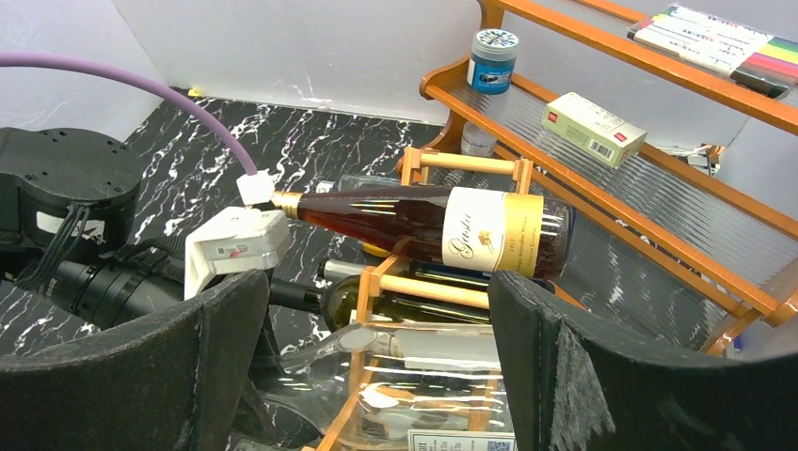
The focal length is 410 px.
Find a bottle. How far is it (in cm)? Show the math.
Pixel: (461, 227)
Edge pixels: (416, 259), (425, 186)
Size in the image = sqrt((425 - 416)^2 + (259 - 186)^2) = 74 px
Real size ≈ 6.9 cm
Distance from the camera = focal length * real size / size in the image = 410 * 6.9 / 74 = 38.2 cm
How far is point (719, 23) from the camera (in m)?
0.40
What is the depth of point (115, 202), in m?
0.23
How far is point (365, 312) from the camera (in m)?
0.35
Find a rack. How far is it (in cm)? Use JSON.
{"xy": [652, 201], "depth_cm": 45.9}
